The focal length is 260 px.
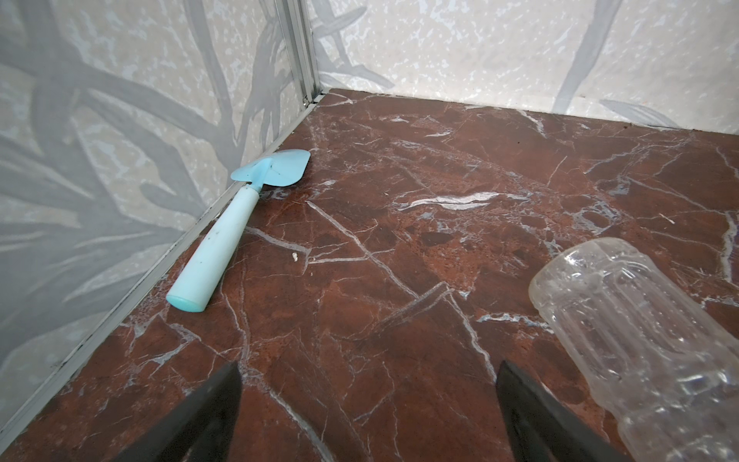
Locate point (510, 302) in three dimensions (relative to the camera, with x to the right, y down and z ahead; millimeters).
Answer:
(103, 49, 188)

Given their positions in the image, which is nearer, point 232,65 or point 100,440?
point 100,440

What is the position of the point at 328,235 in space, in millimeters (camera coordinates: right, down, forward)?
(-35, 5, 233)

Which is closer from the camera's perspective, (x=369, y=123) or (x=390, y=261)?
(x=390, y=261)

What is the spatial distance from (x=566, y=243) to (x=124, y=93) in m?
0.400

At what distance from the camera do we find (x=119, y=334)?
18.8 cm

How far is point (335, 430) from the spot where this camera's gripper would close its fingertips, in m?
0.078

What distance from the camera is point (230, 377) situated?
0.088 meters

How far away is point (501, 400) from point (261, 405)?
0.443 feet

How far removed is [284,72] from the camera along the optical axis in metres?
0.408

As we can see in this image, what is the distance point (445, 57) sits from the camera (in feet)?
1.220

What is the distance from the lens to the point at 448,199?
0.833ft

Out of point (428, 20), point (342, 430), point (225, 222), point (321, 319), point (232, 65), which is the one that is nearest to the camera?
point (342, 430)

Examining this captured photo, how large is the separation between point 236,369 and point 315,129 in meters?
0.304

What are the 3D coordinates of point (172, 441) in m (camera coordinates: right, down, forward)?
(-0.048, 0.048, 0.063)

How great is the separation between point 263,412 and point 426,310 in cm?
11.9

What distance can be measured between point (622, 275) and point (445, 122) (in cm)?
25.8

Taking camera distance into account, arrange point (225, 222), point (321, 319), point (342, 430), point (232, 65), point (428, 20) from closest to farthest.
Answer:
point (342, 430)
point (321, 319)
point (225, 222)
point (232, 65)
point (428, 20)

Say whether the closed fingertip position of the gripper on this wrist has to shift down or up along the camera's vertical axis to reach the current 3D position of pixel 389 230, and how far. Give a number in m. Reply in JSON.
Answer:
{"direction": "up", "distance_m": 0.050}

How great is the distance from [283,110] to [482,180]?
1.086ft

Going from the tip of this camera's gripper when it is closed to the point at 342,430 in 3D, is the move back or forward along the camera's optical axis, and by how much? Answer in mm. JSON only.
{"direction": "forward", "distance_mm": 52}

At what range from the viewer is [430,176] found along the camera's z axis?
275 millimetres

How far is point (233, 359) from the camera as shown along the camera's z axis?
173mm

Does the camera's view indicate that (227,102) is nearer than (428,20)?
Yes

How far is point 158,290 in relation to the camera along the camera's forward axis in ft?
0.679

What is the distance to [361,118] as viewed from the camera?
1.162 ft

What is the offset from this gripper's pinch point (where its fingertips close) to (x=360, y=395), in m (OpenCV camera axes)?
(-0.004, 0.043, 0.062)
